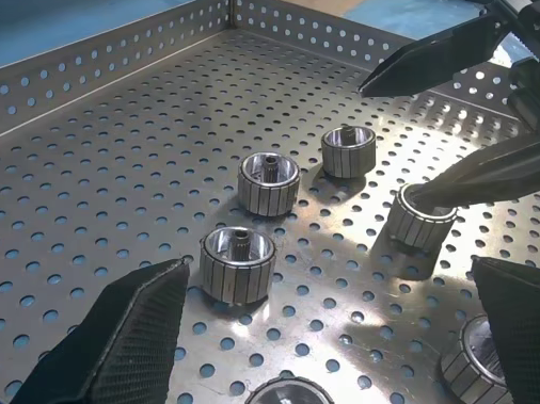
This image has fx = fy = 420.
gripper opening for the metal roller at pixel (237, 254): 3.3 centimetres
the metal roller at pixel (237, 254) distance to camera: 19.0 centimetres
